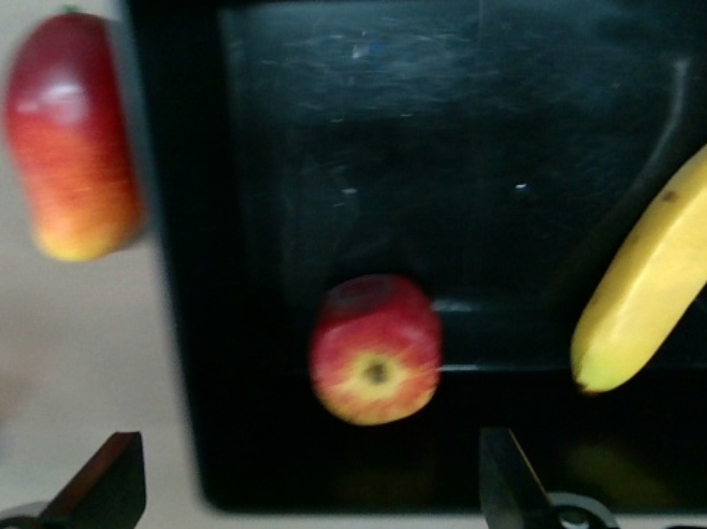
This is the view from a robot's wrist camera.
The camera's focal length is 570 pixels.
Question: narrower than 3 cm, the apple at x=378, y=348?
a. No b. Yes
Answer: a. No

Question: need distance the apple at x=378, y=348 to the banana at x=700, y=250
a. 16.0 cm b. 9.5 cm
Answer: a. 16.0 cm

